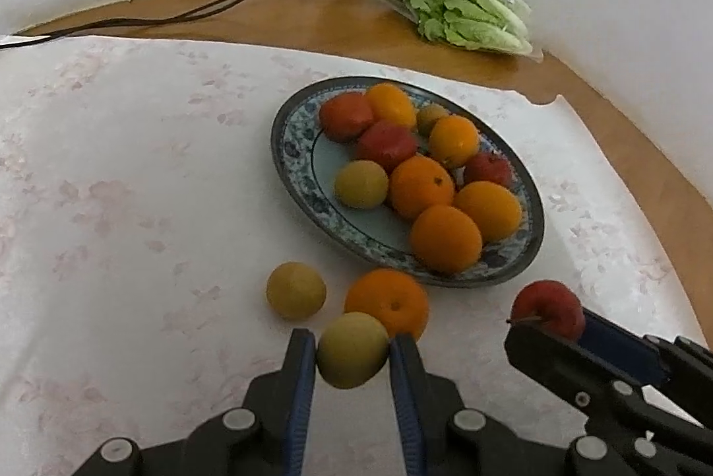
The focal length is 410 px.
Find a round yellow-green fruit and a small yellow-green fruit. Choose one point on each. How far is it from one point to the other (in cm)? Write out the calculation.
Round yellow-green fruit: pixel (351, 348), depth ≈ 11.6 cm
Small yellow-green fruit: pixel (363, 182), depth ≈ 20.2 cm
Gap in the image plane ≈ 6.1 cm
Depth gap = 20.2 − 11.6 = 8.6 cm
Distance = √(gap in the image plane² + depth gap²) = √(6.1² + 8.6²) = 10.5 cm
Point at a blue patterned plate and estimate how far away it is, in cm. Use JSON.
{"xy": [307, 161], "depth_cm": 22.5}
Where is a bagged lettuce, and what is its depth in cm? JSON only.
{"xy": [450, 6], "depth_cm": 41.8}
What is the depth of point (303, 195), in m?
0.201
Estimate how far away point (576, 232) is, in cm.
26.6
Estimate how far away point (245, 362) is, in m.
0.155
